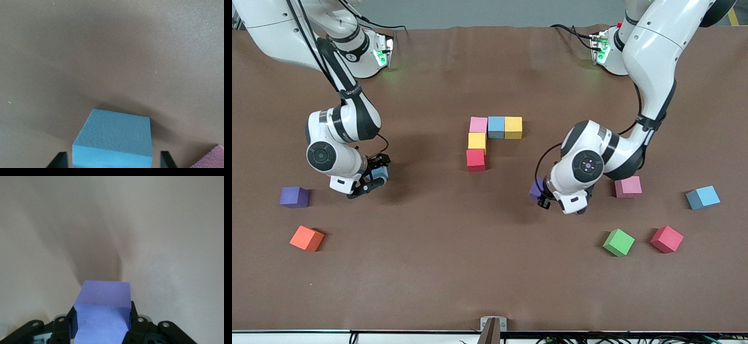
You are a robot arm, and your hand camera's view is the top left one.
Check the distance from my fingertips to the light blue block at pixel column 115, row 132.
4.0 centimetres

